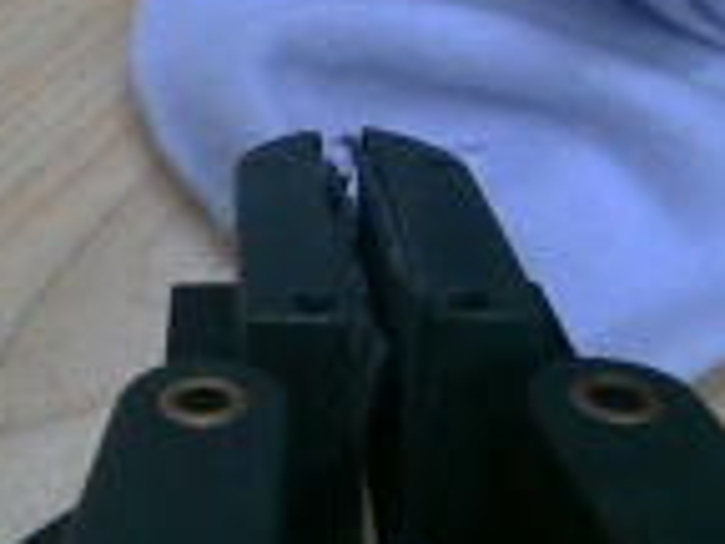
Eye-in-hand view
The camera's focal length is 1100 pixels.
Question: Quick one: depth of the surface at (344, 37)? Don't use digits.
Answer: Ten centimetres

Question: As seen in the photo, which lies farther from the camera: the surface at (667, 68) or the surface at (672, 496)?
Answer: The surface at (667, 68)

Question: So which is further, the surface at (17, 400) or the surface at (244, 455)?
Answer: The surface at (17, 400)

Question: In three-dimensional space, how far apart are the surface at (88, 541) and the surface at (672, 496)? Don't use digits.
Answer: Three centimetres

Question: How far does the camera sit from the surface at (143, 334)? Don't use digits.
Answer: Eleven centimetres

